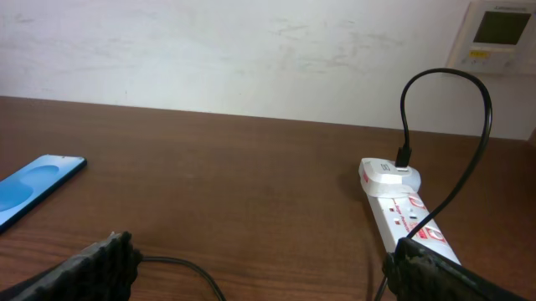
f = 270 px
Question: Relative to the gripper, is the phone near [32, 183] on the left?
Answer: Yes.

Question: How far does the TCP still need to travel forward to reach the level of the white adapter near [389, 183]? Tell me briefly.
Answer: 22.4 centimeters forward.

Question: What lateral correction lines the TCP up with the white adapter near [389, 183]? Tell me briefly.
Answer: Maybe 15.6 centimeters to the right.

Question: tcp to the phone near [32, 183] along the approach axis, how far
Tell me briefly.
Answer: About 23.6 centimeters along the axis.

